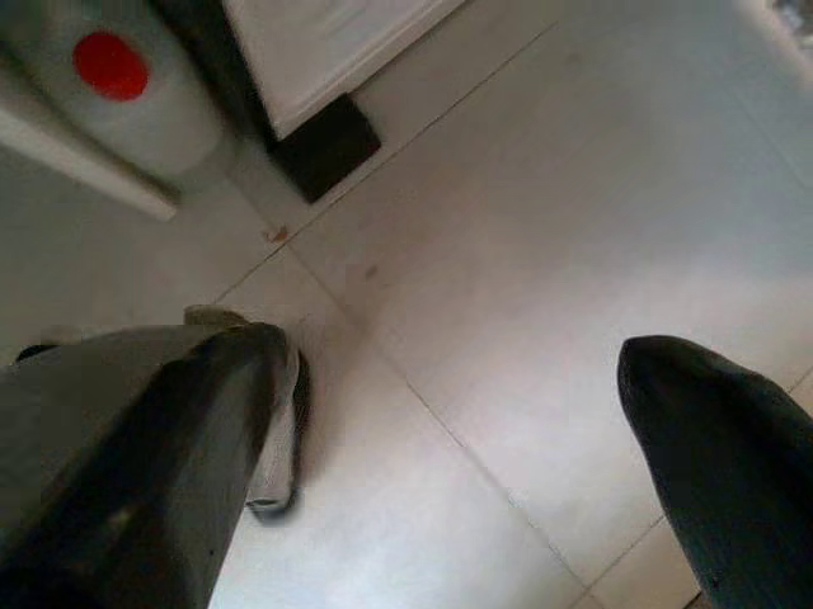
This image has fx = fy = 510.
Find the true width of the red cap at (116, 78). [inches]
Approximately 1.5 in.
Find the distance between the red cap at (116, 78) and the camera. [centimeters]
About 35.0 cm.
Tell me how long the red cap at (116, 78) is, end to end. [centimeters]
It comes to about 5.4 cm.
